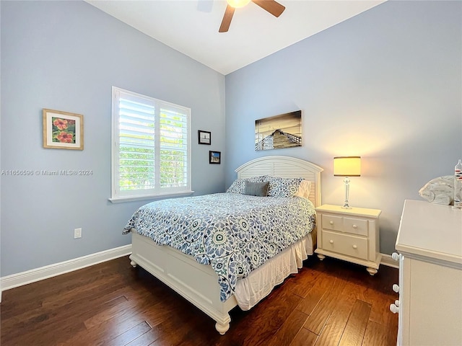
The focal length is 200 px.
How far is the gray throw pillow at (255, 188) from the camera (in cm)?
289.8
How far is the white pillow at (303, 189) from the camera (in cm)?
283.8
